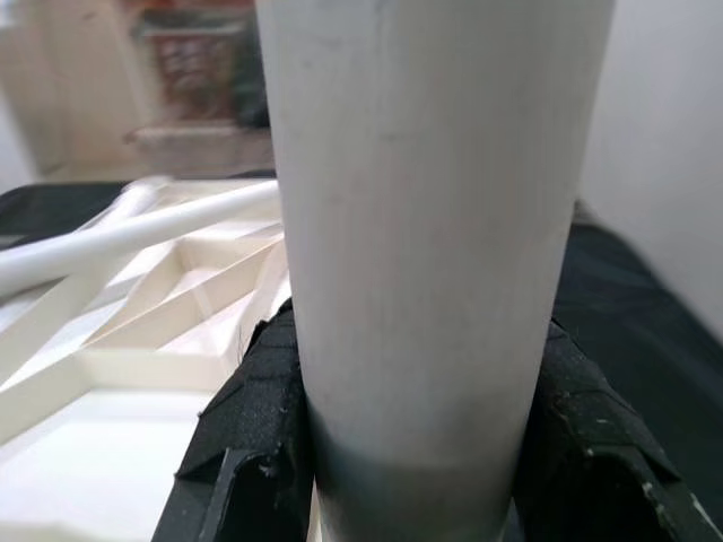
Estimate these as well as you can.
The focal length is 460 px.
**Question:** Which sits further from the lens, the leg at x=430, y=227 or point x=236, y=210?
**Answer:** Farther: point x=236, y=210

**Question:** Range to point x=90, y=501, in meters?
**Answer:** It's about 0.202 metres away.

**Question:** How big is the depth gap between point x=155, y=401 and point x=528, y=230, in meters?
**Answer:** by 0.201 metres

**Question:** What distance is there between the leg at x=430, y=227 and point x=90, y=501, in meters?
**Answer:** I get 0.226 metres.

**Question:** Quick one: depth of point x=486, y=468, in meters?
**Answer:** About 0.063 metres from the camera.

**Question:** Estimate how far from the lens point x=85, y=507 is. [meters]
**Answer:** It's 0.200 metres away.

**Question:** I'm wondering how far point x=155, y=401 is from point x=486, y=468. [meters]
**Answer:** ~0.235 metres

**Question:** Tell me the distance from the viewpoint to point x=549, y=385. [meters]
**Answer:** Depth: 0.065 metres.

